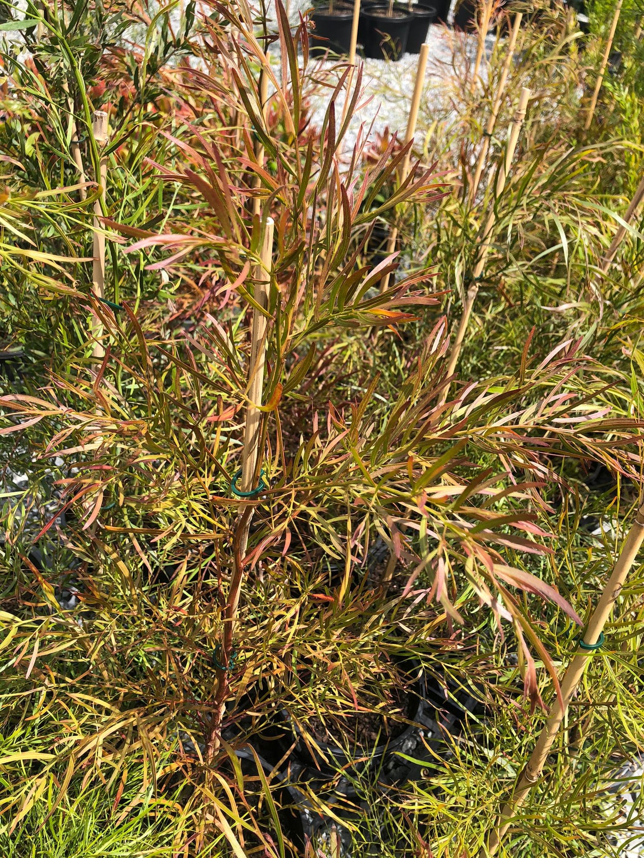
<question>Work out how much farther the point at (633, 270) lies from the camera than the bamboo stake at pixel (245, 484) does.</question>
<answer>~0.45 meters.</answer>
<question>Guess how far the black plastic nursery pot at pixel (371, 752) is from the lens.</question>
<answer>~1.60 meters.</answer>
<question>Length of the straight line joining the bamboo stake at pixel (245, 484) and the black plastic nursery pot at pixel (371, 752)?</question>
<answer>~0.56 meters.</answer>
